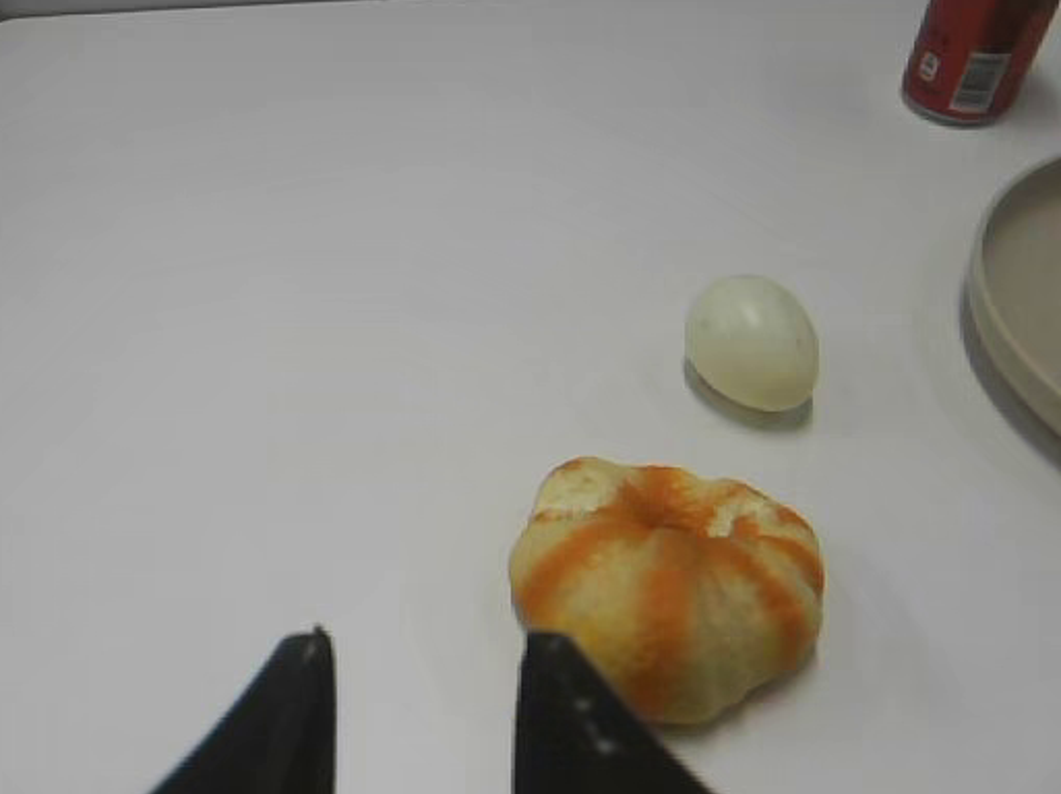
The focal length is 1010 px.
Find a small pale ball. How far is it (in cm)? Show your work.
Pixel: (751, 340)
Edges: (752, 276), (752, 414)
Size in the image = 414 − 276 = 138 px
Actual size ≈ 5.1 cm
Distance from the camera = focal length × actual size ÷ size in the image = 1010 × 5.1 ÷ 138 = 37.3 cm
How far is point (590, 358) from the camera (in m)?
0.421
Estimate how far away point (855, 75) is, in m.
0.532
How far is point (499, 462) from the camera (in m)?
0.392
